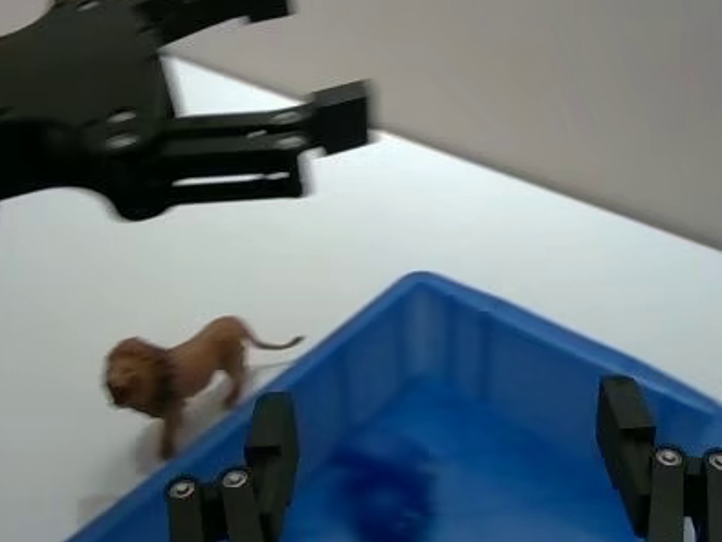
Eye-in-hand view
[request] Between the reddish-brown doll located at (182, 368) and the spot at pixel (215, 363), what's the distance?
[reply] My estimate is 1.0in.
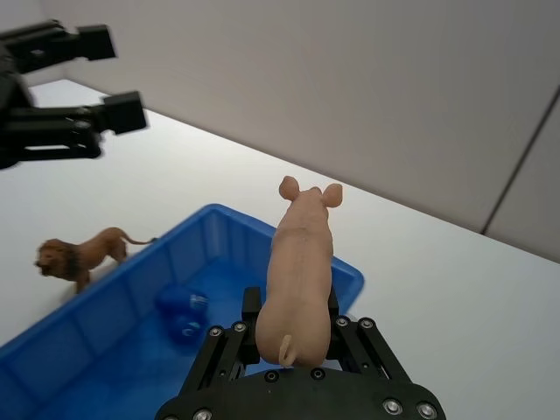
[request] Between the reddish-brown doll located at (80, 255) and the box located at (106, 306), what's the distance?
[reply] My estimate is 2.8in.
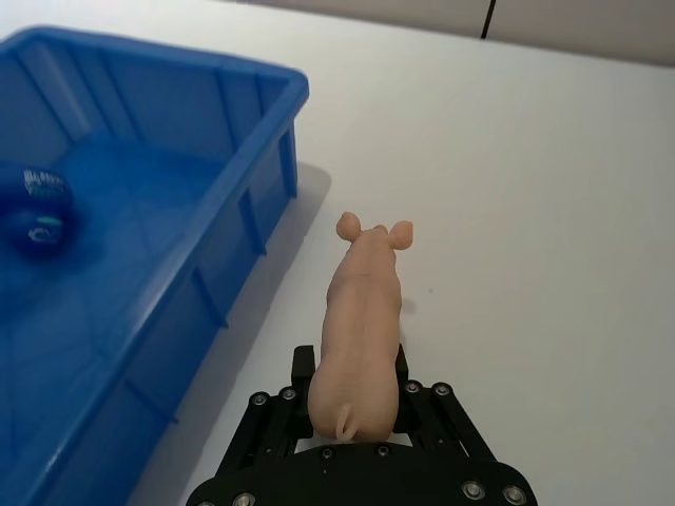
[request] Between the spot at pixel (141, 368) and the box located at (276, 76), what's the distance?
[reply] My estimate is 6.1in.
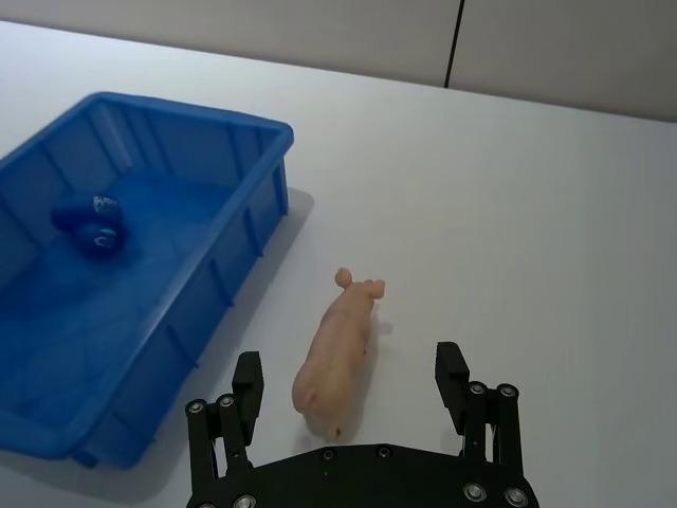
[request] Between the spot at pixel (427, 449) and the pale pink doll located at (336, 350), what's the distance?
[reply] My estimate is 3.1in.
